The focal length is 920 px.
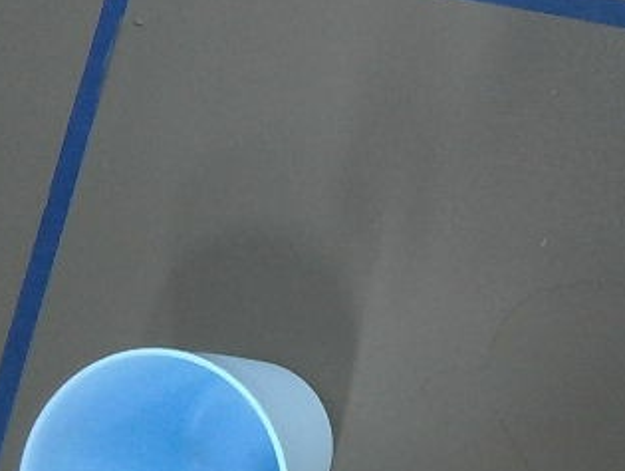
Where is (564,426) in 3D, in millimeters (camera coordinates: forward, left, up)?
(305, -85, -64)

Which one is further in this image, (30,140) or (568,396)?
(30,140)

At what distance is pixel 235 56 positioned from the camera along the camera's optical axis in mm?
345

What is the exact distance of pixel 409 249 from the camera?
323 mm

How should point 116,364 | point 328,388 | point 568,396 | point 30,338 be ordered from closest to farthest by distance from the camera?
1. point 116,364
2. point 568,396
3. point 328,388
4. point 30,338

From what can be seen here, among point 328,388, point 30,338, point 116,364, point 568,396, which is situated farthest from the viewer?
point 30,338

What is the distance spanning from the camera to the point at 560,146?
1.017 ft

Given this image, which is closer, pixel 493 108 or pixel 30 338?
pixel 493 108

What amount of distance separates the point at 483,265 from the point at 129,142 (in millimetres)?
142

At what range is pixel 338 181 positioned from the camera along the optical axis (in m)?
0.332

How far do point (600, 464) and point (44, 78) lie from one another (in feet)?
0.822

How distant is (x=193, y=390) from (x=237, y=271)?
0.146 ft

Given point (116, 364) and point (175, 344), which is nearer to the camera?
point (116, 364)

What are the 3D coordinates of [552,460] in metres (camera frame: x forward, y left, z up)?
(0.306, -0.081, -0.076)

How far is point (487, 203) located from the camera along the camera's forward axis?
31.6 cm

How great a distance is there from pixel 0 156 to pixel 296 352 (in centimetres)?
14.1

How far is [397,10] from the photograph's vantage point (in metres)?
0.329

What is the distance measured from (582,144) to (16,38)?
22.3 cm

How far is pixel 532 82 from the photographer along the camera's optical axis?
0.314 metres

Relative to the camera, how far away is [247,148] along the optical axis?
1.122ft

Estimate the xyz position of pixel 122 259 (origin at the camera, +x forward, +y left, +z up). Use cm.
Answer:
(35.3, 7.0, -0.9)

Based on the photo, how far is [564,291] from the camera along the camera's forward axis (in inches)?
12.10

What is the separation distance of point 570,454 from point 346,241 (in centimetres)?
10.6
